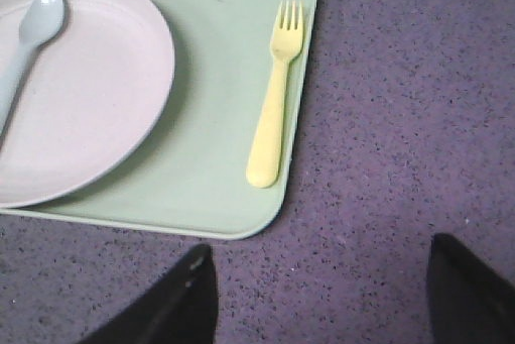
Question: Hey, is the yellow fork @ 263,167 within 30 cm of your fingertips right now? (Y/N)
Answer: Y

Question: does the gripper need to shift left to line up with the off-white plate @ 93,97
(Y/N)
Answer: Y

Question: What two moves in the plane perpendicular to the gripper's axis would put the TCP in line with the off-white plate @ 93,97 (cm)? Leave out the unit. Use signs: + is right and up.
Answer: [-17.4, -3.0]

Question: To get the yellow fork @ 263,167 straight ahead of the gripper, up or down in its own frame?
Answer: down

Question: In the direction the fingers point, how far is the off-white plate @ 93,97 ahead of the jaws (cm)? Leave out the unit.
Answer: 26.3

